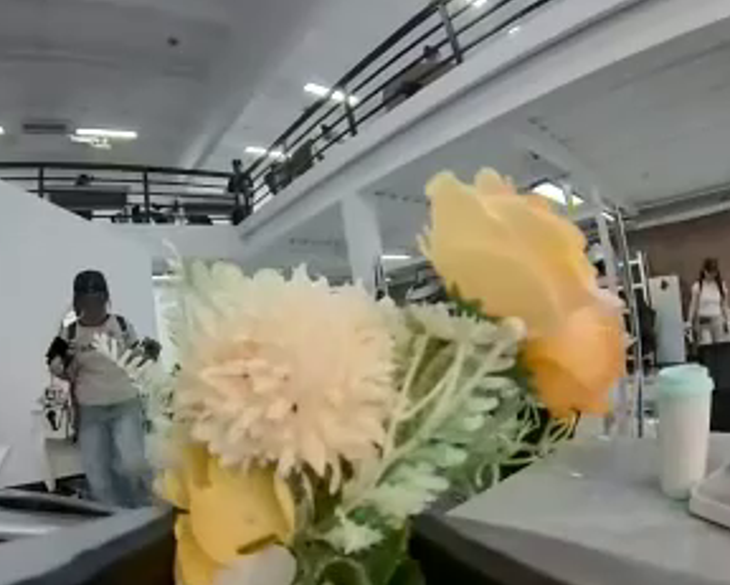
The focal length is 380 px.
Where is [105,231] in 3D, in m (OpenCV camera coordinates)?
(-2.293, -0.592, 2.933)

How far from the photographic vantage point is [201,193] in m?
5.510

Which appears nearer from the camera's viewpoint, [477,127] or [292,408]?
[292,408]

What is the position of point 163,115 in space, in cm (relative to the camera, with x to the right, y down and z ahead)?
(-373.1, -351.3, 641.8)

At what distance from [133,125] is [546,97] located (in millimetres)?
7197

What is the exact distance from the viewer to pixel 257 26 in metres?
4.806

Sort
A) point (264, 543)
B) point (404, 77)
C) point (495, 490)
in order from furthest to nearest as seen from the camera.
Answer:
point (404, 77)
point (495, 490)
point (264, 543)

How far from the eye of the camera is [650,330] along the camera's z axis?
5883 mm

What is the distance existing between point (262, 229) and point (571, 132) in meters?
3.820

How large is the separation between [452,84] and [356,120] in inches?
58.04

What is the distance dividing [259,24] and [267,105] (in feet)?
4.726

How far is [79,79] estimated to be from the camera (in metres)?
4.916

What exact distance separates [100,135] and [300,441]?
8.557 metres

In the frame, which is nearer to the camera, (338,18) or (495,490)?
(495,490)

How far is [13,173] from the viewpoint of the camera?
3754 mm

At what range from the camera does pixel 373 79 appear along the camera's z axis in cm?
383.8

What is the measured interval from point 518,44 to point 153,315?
3.614m

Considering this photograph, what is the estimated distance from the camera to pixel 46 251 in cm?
250.8

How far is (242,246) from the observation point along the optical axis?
5.490 metres

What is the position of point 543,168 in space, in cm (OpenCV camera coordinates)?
(200.6, -138.2, 415.7)

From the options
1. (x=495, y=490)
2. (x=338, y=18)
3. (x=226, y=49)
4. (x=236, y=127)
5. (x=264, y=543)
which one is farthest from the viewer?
(x=236, y=127)

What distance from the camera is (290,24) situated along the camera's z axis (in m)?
4.468

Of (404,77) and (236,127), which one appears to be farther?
(236,127)
